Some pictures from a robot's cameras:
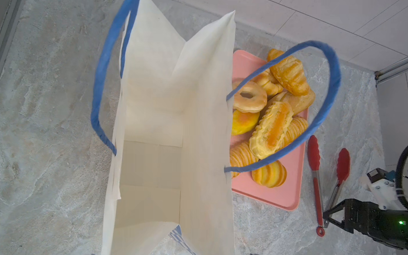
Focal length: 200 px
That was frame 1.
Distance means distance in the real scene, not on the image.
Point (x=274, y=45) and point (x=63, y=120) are 62.2 cm apart.
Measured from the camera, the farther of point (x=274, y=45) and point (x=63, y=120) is point (x=274, y=45).
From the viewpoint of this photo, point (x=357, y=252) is 58.3 cm away.
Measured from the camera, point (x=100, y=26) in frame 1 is 46.8 cm away.
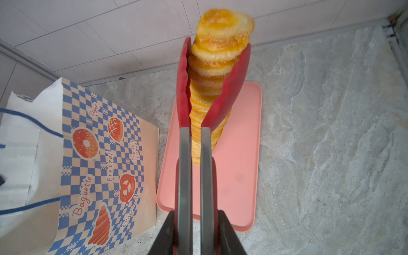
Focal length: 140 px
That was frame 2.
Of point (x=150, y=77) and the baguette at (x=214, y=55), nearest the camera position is the baguette at (x=214, y=55).
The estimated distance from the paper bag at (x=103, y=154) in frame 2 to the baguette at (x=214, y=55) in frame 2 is 25.4 cm.
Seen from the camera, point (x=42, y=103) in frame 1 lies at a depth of 37.3 cm.
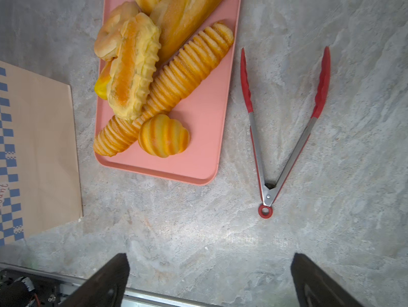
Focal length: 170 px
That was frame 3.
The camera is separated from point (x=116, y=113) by 29.5 cm.
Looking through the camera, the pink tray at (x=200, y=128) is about 31.7 cm away.
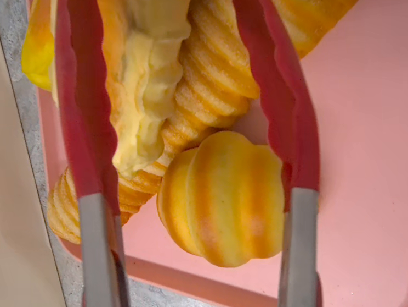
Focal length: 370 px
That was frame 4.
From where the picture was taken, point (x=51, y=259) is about 31.8 cm away.
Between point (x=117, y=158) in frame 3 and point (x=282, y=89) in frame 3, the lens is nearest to point (x=282, y=89) in frame 3.
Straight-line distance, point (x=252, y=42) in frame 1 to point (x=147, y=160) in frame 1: 45.6 cm.
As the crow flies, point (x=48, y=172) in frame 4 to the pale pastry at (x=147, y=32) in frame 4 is 18.1 cm.
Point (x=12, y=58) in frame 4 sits 31.3 cm from the camera.
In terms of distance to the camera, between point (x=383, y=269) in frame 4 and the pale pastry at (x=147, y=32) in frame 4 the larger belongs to point (x=383, y=269) in frame 4.
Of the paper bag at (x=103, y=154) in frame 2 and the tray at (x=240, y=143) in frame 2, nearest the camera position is the paper bag.
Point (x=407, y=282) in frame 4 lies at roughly 19.2 cm from the camera.
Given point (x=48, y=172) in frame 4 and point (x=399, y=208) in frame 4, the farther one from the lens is point (x=48, y=172) in frame 4.
